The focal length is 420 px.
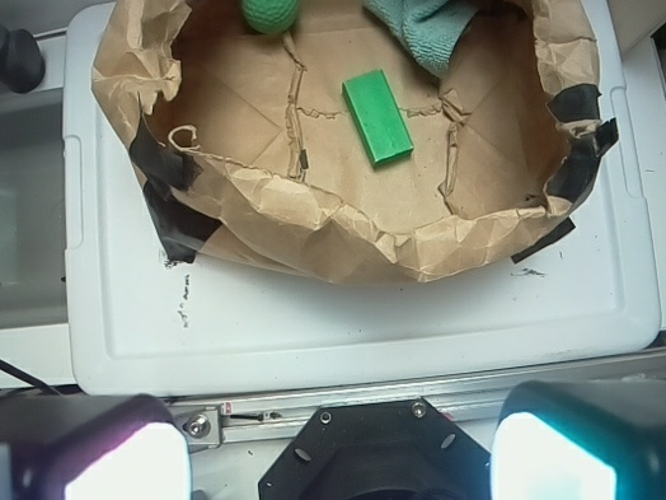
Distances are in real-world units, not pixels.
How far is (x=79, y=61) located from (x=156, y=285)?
0.194 m

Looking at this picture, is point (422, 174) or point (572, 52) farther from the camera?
point (422, 174)

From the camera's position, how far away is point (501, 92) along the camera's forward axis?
1.018 ft

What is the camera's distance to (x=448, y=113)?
31.1cm

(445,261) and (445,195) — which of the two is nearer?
(445,261)

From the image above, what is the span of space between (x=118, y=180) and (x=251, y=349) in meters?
0.160

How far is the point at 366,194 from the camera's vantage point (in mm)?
303

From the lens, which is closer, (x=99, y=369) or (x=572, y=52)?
(x=572, y=52)

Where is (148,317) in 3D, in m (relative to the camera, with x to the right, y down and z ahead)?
(-0.134, 0.048, 0.296)

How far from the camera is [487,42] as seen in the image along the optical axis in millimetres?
314

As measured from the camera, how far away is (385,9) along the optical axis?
0.298 meters

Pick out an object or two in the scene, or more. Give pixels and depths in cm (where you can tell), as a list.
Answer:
- block (378, 116): 30.0 cm
- metal rail (359, 400)
- cloth (422, 18): 29.0 cm

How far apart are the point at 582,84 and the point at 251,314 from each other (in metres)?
0.239

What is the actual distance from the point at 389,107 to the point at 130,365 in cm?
26.1

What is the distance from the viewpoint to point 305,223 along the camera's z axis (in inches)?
7.29

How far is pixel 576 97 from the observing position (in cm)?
20.2

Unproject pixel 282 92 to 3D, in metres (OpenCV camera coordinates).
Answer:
(-0.037, -0.117, 0.313)

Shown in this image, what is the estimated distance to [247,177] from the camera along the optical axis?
0.618ft
